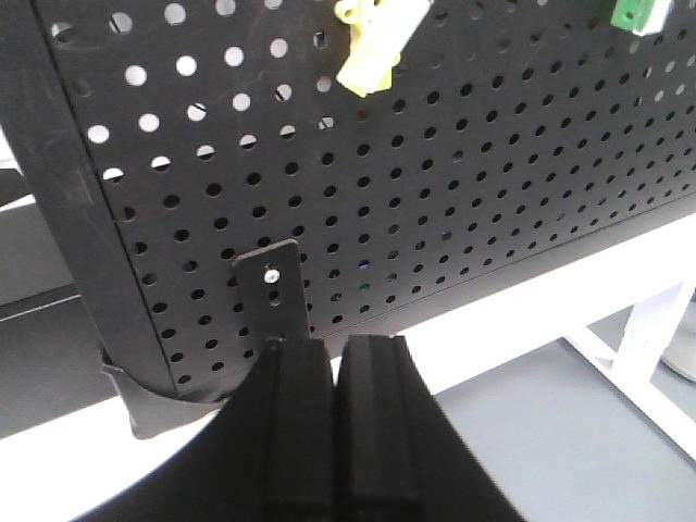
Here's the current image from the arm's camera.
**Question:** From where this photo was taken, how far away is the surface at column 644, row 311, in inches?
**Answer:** The depth is 44.1 in.

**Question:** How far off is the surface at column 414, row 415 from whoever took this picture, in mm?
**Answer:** Depth: 83 mm.

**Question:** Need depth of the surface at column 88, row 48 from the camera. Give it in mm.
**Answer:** Somewhere near 158 mm.

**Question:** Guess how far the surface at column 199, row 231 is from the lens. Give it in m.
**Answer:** Roughly 0.209 m.

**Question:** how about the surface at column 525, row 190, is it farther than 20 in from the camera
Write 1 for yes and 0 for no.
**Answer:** 0

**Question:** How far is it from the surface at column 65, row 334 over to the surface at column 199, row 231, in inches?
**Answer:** About 3.7 in.

